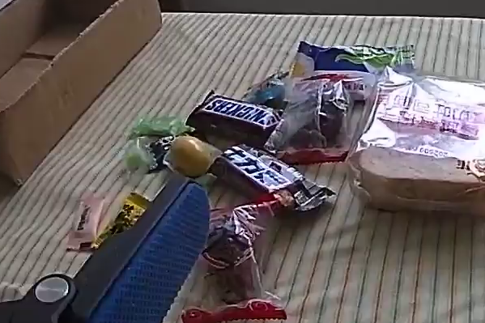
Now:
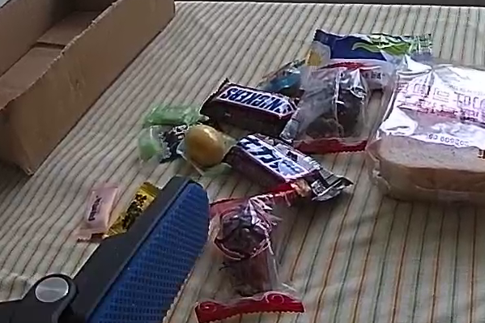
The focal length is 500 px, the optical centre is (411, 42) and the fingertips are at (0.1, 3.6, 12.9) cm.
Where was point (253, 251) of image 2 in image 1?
[237, 260]
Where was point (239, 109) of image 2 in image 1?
[224, 121]
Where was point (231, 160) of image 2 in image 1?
[216, 171]
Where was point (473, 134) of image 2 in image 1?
[452, 145]
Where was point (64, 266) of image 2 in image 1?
[57, 271]
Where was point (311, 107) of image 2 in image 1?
[294, 118]
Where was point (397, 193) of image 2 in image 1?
[379, 203]
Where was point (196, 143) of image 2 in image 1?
[182, 154]
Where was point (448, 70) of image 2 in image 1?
[428, 81]
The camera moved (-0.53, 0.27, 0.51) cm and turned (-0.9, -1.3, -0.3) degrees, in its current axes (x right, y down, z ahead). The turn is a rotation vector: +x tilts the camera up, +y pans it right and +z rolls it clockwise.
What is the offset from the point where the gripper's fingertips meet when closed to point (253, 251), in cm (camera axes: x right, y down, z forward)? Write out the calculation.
Same point in image 1: (237, 260)
Lens distortion: too large to triangulate
Estimated depth ≈ 21.2 cm
Right of the camera ≈ -7.4 cm
Down from the camera ≈ 9.9 cm
From the fingertips = (right, down, depth) − fingertips = (-7.4, 9.9, 21.2) − (0.1, 3.6, 12.9) = (-7.5, 6.3, 8.3) cm
Would the fingertips close on that exact spot? no
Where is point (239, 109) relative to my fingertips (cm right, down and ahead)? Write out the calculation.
Same point in image 1: (224, 121)
Lens distortion: too large to triangulate
Estimated depth ≈ 33.0 cm
Right of the camera ≈ -12.0 cm
Down from the camera ≈ 4.7 cm
From the fingertips = (right, down, depth) − fingertips = (-12.0, 4.7, 33.0) − (0.1, 3.6, 12.9) = (-12.1, 1.1, 20.1) cm
Would the fingertips close on that exact spot? no
